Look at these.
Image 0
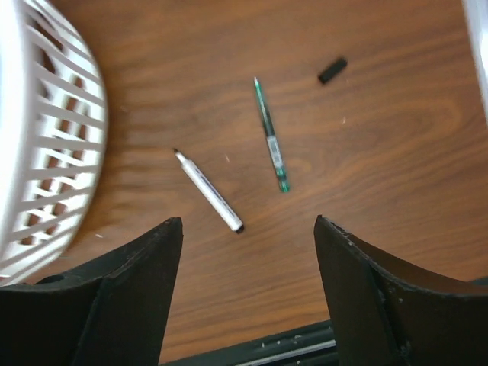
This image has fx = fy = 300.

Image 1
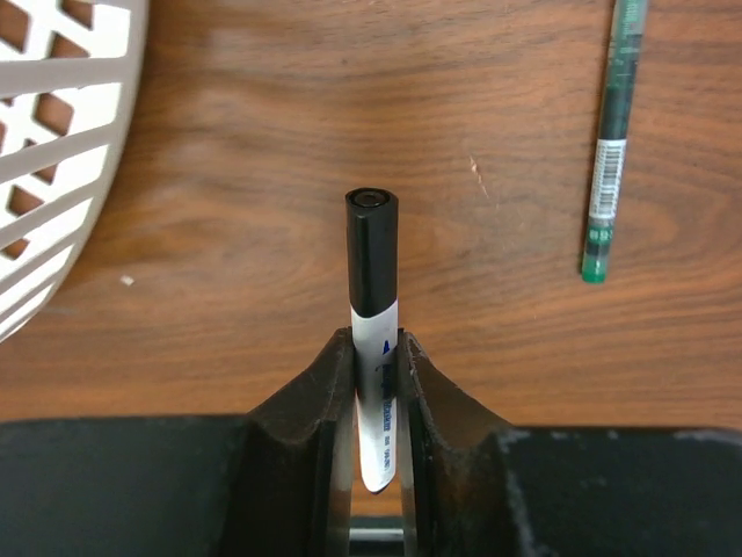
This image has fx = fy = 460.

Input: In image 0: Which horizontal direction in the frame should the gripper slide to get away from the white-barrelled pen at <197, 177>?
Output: Right.
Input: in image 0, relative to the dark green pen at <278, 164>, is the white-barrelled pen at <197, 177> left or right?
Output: Left.
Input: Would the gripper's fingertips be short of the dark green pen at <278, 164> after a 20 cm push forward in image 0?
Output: No.
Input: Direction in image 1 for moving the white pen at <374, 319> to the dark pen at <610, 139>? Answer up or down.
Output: Up.
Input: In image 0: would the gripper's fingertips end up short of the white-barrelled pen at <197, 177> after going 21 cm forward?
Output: No.
